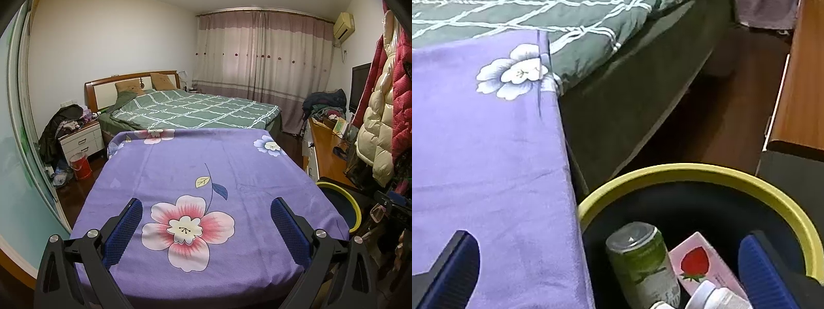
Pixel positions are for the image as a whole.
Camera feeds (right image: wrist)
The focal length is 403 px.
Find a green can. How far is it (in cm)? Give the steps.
Position in the image: (643, 264)
Edges: (616, 278), (670, 260)
Size in pixels = √((670 − 616)² + (278 − 260)²) = 57 px
Physical size ≈ 5.8 cm
Depth = focal length × physical size / size in pixels = 403 × 5.8 / 57 = 41.0 cm
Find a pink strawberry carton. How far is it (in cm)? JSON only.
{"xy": [700, 262], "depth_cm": 40.9}
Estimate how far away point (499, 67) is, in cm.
54.8
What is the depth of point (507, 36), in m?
0.618
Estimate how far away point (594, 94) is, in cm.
101.0
